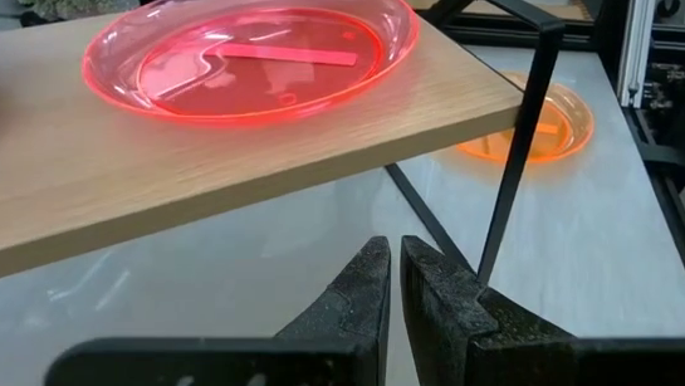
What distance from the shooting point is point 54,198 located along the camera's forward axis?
144mm

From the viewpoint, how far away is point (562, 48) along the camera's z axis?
1.673 ft

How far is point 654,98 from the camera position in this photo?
1.725 ft

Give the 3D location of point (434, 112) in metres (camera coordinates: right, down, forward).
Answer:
(0.038, -0.034, 0.169)

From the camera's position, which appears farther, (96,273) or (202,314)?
(96,273)

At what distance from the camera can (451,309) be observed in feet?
0.217

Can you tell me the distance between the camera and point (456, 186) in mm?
345

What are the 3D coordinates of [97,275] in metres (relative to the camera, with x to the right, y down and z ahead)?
(-0.178, 0.060, 0.302)

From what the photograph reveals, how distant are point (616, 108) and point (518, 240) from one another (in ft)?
0.749

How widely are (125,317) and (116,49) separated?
0.173 meters

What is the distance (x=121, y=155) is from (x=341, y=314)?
0.131m

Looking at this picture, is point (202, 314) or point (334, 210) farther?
point (334, 210)

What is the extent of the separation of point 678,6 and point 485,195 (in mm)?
3059

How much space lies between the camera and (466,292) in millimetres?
72

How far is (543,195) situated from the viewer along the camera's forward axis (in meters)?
0.331

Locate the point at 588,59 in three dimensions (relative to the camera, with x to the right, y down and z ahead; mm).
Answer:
(307, -166, 490)

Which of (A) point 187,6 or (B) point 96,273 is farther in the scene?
(B) point 96,273

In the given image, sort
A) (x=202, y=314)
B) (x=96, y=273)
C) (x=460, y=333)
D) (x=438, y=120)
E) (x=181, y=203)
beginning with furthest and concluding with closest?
1. (x=96, y=273)
2. (x=202, y=314)
3. (x=438, y=120)
4. (x=181, y=203)
5. (x=460, y=333)

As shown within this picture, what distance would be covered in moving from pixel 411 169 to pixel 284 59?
0.190m

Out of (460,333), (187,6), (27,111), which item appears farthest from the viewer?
(187,6)

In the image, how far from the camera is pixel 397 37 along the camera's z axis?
198 millimetres

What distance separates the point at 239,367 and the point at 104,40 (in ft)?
0.715

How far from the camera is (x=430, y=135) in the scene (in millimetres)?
163
